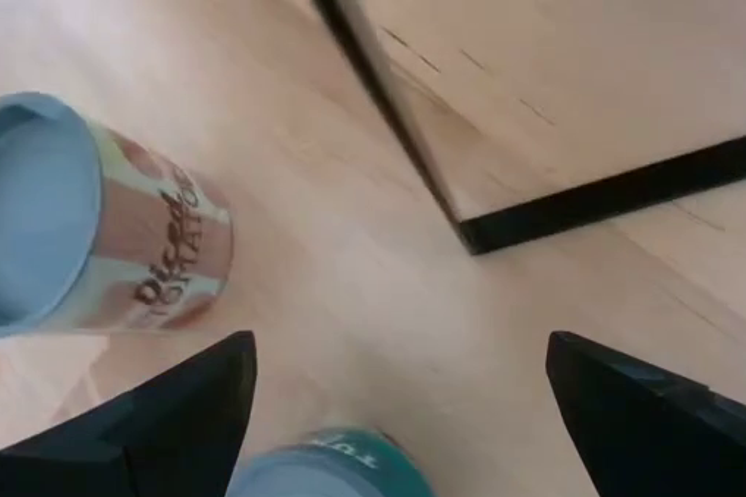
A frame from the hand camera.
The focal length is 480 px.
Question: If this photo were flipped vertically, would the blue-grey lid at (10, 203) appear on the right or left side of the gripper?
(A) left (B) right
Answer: A

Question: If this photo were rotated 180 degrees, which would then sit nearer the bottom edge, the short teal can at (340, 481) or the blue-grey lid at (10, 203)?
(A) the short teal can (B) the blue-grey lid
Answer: B

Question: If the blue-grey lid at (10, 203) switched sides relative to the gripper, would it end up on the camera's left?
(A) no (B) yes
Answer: A

